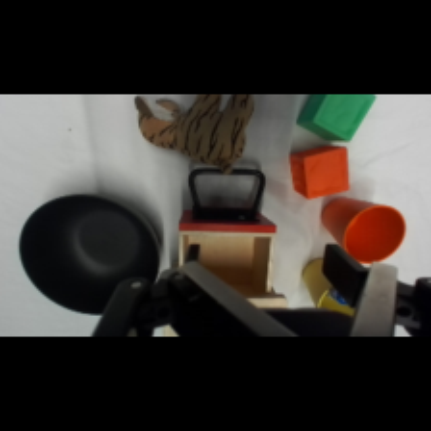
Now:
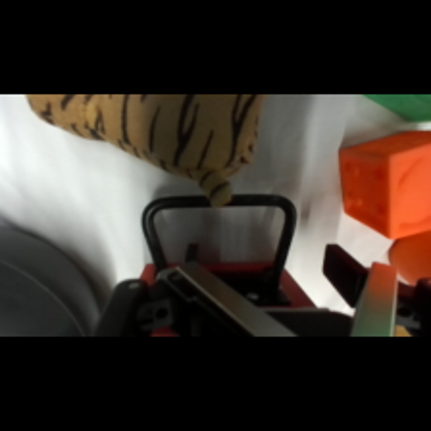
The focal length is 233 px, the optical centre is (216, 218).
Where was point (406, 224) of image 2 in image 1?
[316, 191]
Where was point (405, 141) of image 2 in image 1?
[316, 150]
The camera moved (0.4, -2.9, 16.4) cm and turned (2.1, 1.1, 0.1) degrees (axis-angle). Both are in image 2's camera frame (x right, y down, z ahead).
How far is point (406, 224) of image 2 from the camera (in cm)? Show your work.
In image 1: (316, 191)
Lens distortion: small
With the camera's turn undone = (316, 191) rotated by (-2.1, -1.1, -0.1) degrees = (310, 200)
Shift in x = 310 − 406 = -96 px
Pixels from centre = 310 − 216 = 94 px
Depth = (focal length × move right − pixels from centre × move ahead) ÷ shift = (233 × 0.4 − 94 × 16.4) ÷ (-96) = (93.2 − 1541.6) ÷ (-96) = -1448.4 ÷ (-96) = 15.1 cm
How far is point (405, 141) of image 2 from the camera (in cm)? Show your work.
In image 1: (316, 150)
Lens distortion: small
With the camera's turn undone = (316, 150) rotated by (-2.1, -1.1, -0.1) degrees = (310, 160)
Shift in x = 310 − 405 = -95 px
Pixels from centre = 310 − 216 = 94 px
Depth = (focal length × move right − pixels from centre × move ahead) ÷ shift = (233 × 0.4 − 94 × 16.4) ÷ (-95) = (93.2 − 1541.6) ÷ (-95) = -1448.4 ÷ (-95) = 15.2 cm
